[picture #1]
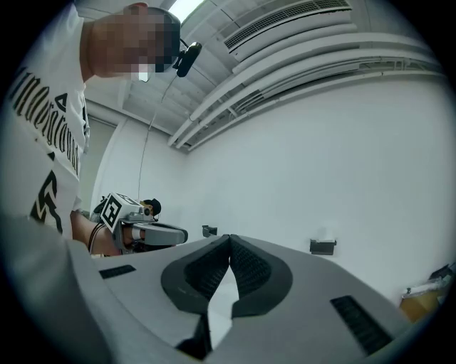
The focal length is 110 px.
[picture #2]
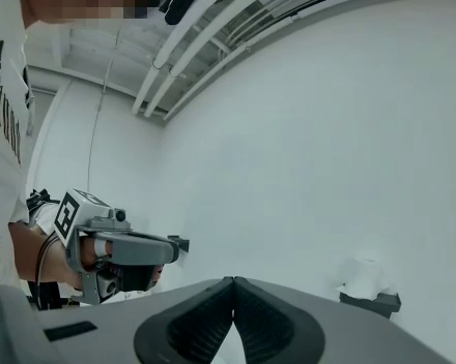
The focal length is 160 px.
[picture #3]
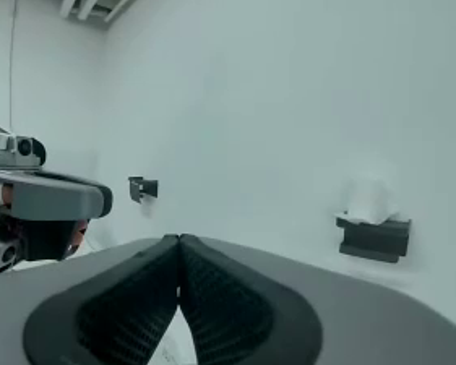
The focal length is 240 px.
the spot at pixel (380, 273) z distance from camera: 0.6 meters
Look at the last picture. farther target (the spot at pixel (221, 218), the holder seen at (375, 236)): the spot at pixel (221, 218)
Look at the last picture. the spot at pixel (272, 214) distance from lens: 0.9 meters
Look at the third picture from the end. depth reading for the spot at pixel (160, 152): 1.9 meters
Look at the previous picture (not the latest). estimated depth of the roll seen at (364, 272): 0.3 meters
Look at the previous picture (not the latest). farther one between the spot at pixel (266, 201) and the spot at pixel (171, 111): the spot at pixel (171, 111)
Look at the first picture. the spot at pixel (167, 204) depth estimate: 1.8 meters
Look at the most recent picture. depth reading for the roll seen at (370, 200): 0.6 meters
